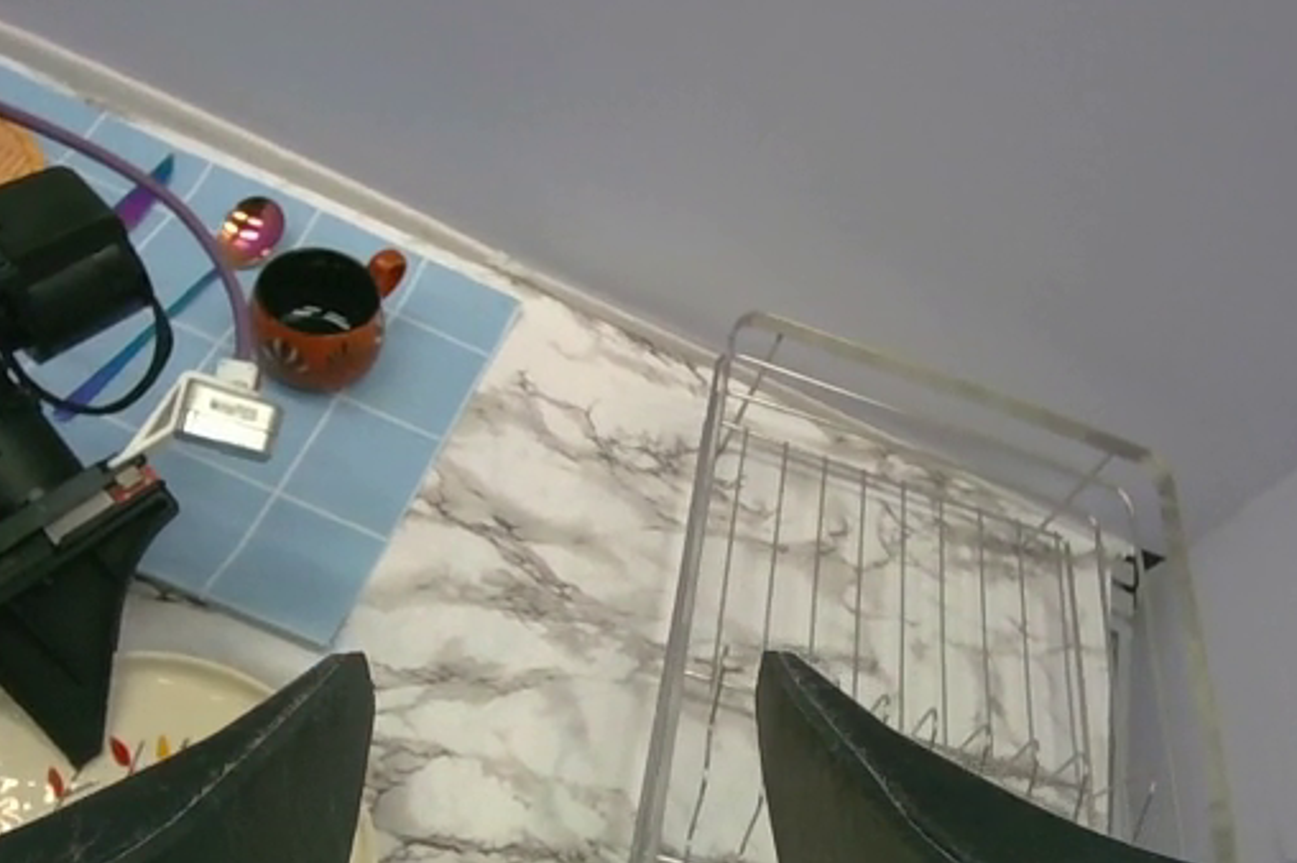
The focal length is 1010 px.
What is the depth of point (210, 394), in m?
0.430
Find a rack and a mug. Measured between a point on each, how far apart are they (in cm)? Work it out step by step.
Rack: pixel (948, 542), depth: about 71.6 cm
Mug: pixel (320, 300), depth: about 63.0 cm
Difference across the image: about 45.2 cm
Depth difference = 71.6 - 63.0 = 8.6 cm
Total distance = sqrt(difference across the image^2 + depth difference^2) = sqrt(45.2^2 + 8.6^2) = 46.0 cm
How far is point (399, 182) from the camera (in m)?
0.729
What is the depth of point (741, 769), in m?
0.583
